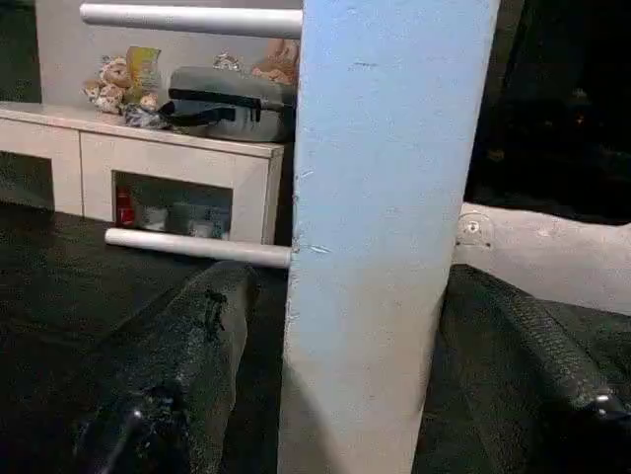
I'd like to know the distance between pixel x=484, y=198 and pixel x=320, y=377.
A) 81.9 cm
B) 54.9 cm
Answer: A)
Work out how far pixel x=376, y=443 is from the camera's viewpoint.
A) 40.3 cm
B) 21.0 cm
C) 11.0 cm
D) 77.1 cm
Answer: C)
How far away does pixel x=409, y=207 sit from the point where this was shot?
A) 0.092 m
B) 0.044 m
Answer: A)
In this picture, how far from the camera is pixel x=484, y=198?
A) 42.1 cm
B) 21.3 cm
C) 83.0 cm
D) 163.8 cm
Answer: C)
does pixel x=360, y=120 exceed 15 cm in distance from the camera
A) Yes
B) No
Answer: B)
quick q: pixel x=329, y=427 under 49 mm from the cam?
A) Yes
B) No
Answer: B)
